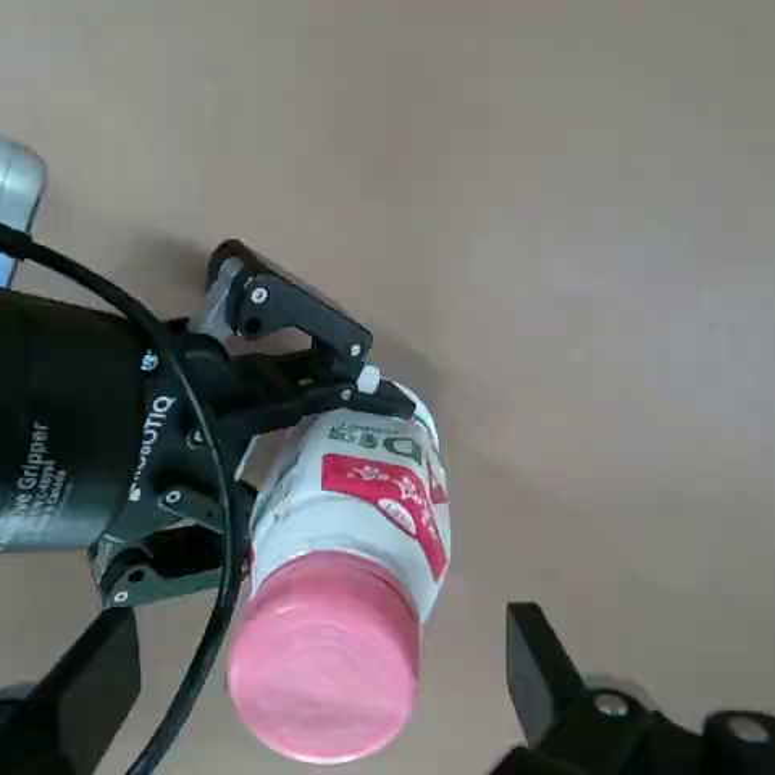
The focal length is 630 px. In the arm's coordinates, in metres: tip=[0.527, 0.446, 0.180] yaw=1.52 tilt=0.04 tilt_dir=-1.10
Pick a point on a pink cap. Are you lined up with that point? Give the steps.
Pink cap: pixel (326, 662)
Where the gripper would land: (328, 609)
Error right in the image ≈ 0.002 m
Error up in the image ≈ 0.003 m
Image right, in the arm's axes = (cos(yaw), sin(yaw)) = (cos(1.52), sin(1.52)) = (0.051, 0.999)
Image up, in the arm's axes = (-sin(yaw), cos(yaw)) = (-0.999, 0.051)
Move = error right × image right + error up × image up = 0.002 × (0.051, 0.999) + 0.003 × (-0.999, 0.051) = (-0.003, 0.002) m
Goal = tip + move = (0.527, 0.446) + (-0.003, 0.002) = (0.524, 0.448) m
Length of the move = √((-0.003)² + 0.002²) = 0.004 m
Lined up (within 0.02 m)? 0.004 < 0.02, so yes
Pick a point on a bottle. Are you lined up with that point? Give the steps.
Bottle: pixel (356, 493)
Where the gripper would land: (328, 609)
Error right in the image ≈ 0.007 m
Error up in the image ≈ 0.025 m
Image right, in the arm's axes = (cos(yaw), sin(yaw)) = (cos(1.52), sin(1.52)) = (0.051, 0.999)
Image up, in the arm's axes = (-sin(yaw), cos(yaw)) = (-0.999, 0.051)
Move = error right × image right + error up × image up = 0.007 × (0.051, 0.999) + 0.025 × (-0.999, 0.051) = (-0.025, 0.008) m
Goal = tip + move = (0.527, 0.446) + (-0.025, 0.008) = (0.502, 0.454) m
Length of the move = √((-0.025)² + 0.008²) = 0.026 m
Lined up (within 0.02 m)? 0.026 ≥ 0.02, so no
